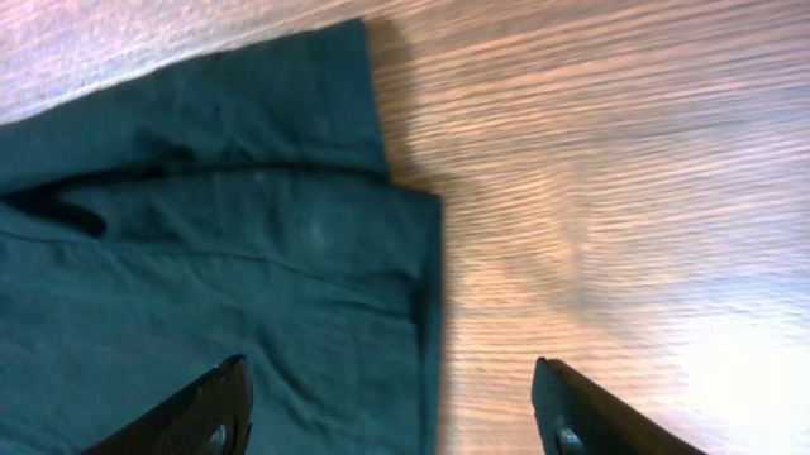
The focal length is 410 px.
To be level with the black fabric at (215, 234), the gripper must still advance 7.9 cm.
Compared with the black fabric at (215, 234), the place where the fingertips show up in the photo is lower.
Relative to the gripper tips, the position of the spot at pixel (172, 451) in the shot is lower.
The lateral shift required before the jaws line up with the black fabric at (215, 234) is 7.7 cm left.
